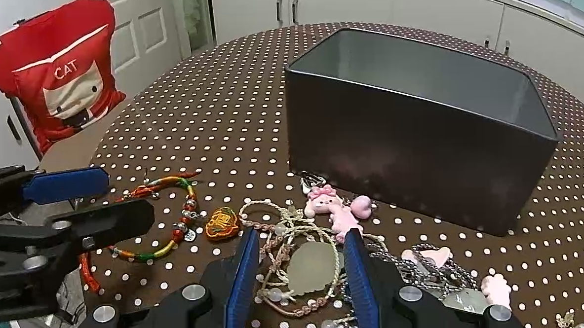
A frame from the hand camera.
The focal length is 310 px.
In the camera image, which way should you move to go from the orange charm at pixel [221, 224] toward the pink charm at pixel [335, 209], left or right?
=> right
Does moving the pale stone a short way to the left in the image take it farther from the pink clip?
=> yes
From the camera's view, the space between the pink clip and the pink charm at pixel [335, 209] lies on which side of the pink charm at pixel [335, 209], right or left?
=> right
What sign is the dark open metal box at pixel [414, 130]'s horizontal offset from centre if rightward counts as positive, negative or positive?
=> positive
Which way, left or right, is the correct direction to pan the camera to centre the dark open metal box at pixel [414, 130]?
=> right
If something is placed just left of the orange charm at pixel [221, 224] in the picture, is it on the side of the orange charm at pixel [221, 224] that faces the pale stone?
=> no
